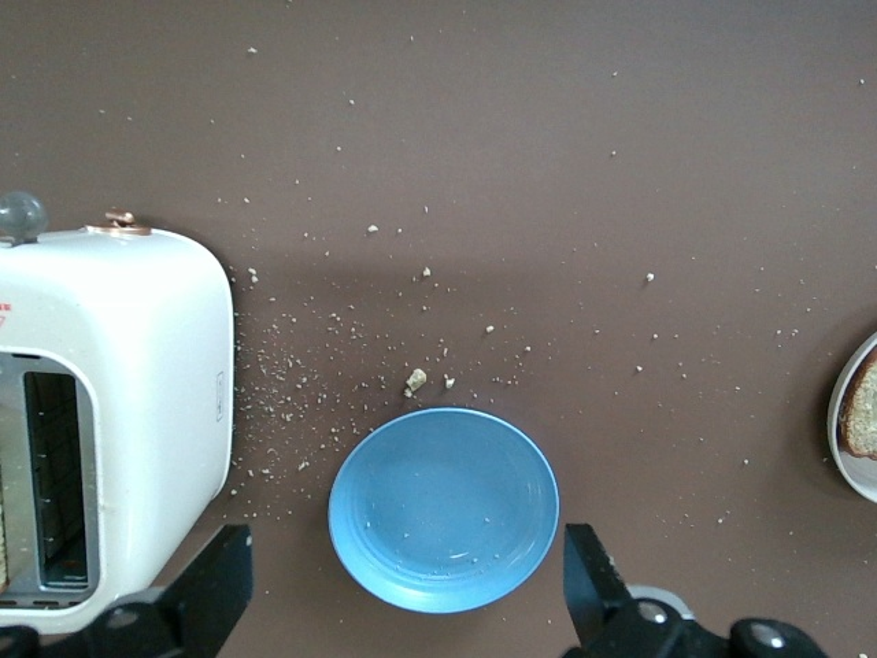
Tool tip moves 20 centimetres along its heading. Still short of the blue plate at (441, 509) afterwards? Return a boolean. Answer: True
Q: how far are the fingertips from the white toaster at (125, 398) (centimetres)? Answer: My estimate: 18.9 centimetres.
Where is the blue plate at (441, 509) left-right relative to the gripper fingers, and how far (centimetres)? Answer: Maybe 0.9 centimetres to the right.
